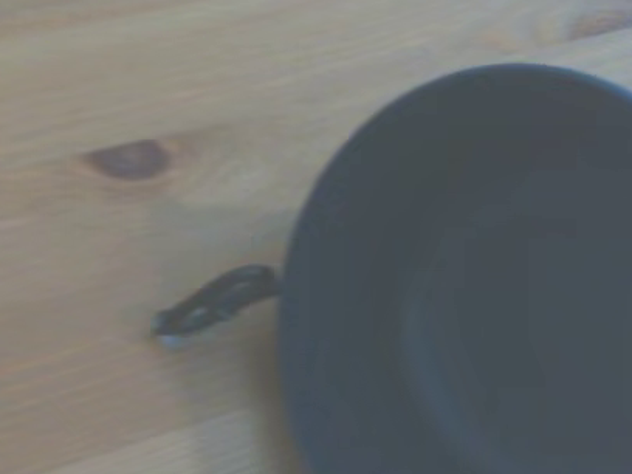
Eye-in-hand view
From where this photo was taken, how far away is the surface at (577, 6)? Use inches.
14.1 inches
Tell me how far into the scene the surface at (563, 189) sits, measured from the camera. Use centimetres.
27.2 centimetres
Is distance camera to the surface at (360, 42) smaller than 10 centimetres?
No
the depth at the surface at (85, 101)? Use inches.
11.8 inches
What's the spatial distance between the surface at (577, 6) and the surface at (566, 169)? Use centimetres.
11.5 centimetres
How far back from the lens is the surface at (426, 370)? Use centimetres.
28.3 centimetres
